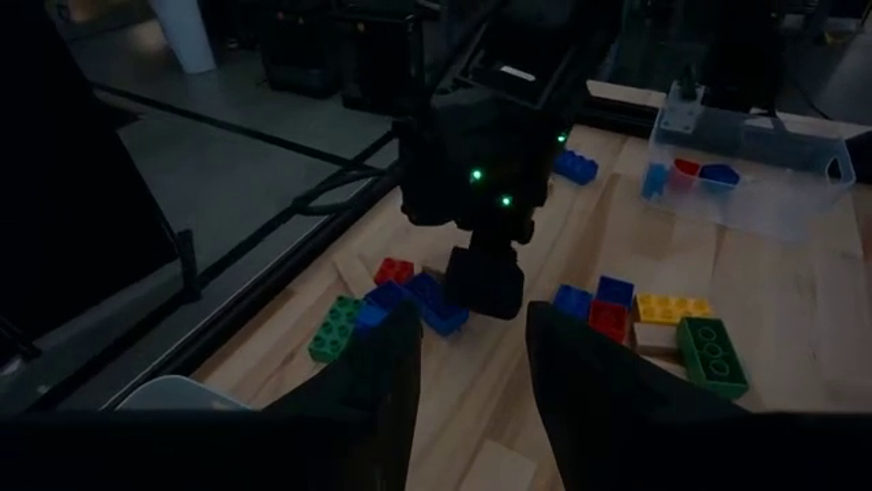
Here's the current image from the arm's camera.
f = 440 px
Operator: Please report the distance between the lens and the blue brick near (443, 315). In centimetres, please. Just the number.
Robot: 40.0
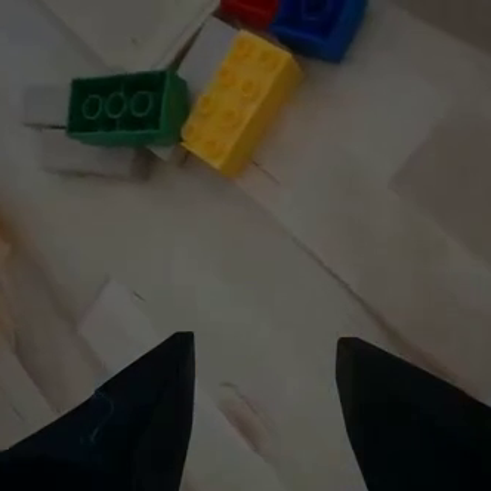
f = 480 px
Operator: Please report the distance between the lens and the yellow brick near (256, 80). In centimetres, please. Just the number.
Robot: 23.1
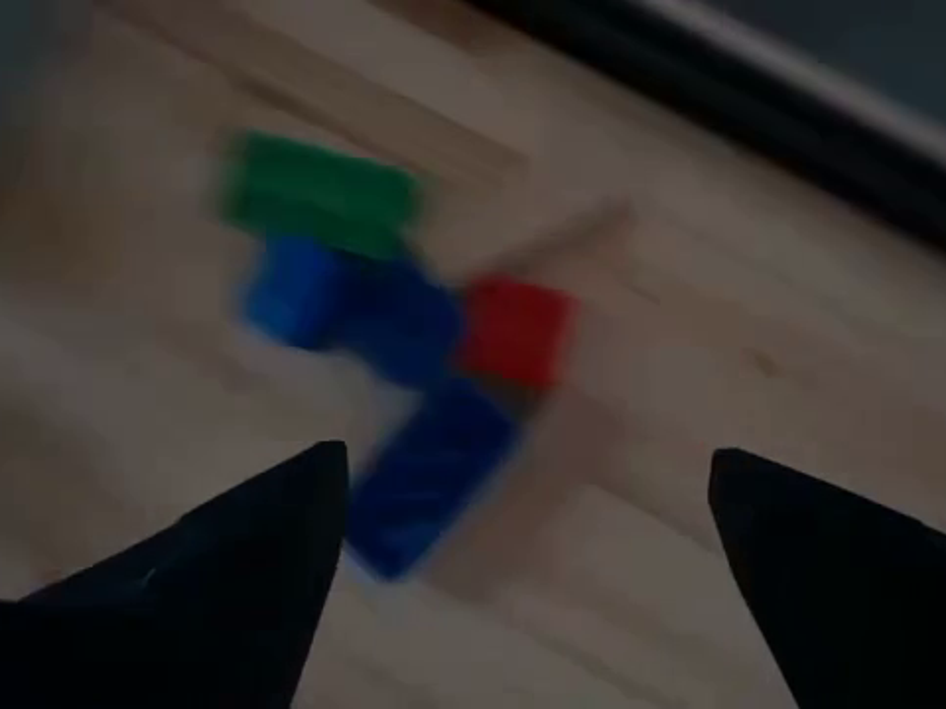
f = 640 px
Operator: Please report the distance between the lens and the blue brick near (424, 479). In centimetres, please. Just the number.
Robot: 20.2
